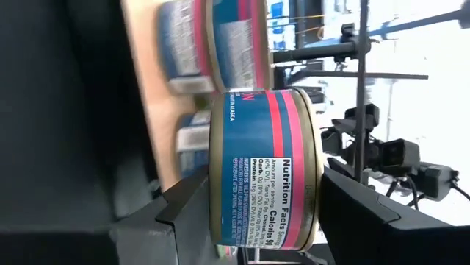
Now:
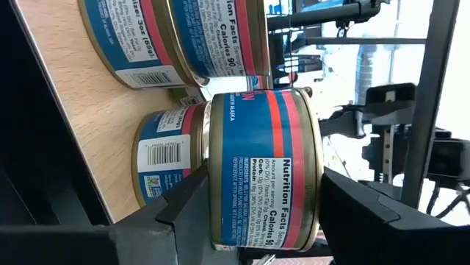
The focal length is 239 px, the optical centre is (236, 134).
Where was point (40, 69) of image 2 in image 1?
[135, 72]
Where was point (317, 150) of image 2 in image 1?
moved
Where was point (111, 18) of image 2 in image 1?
[174, 45]
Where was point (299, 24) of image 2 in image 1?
[301, 58]
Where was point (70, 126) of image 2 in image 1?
[145, 109]
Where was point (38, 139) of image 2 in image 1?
[122, 117]
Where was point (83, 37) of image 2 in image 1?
[154, 56]
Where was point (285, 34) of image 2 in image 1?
[288, 68]
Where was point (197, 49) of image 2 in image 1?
[225, 66]
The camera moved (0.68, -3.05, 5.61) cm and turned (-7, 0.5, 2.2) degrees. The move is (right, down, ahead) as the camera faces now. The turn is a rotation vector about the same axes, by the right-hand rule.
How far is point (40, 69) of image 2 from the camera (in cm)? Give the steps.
In image 1: (135, 72)
Lens distortion: small
With the camera's turn undone = (135, 72) rotated by (7, -0.5, -2.2) degrees = (125, 44)
Shift in x = 125 - 40 = 85 px
Pixels from centre = 125 - 236 = -111 px
Depth = (focal length × move right - pixels from centre × move ahead) / shift = (239 × 0.68 - (-111) × 5.61) / 85 = (162.52 - (-622.71)) / 85 = 785.23 / 85 = 9.2 cm
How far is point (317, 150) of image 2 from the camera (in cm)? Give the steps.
In image 1: it moved, so can't triangulate
Estimated depth ≈ 9.2 cm
